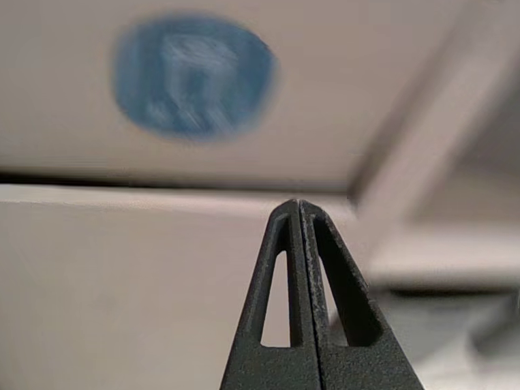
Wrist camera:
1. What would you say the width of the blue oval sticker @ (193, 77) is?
About 9.7 centimetres.
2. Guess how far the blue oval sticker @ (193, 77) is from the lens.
About 27.3 centimetres.
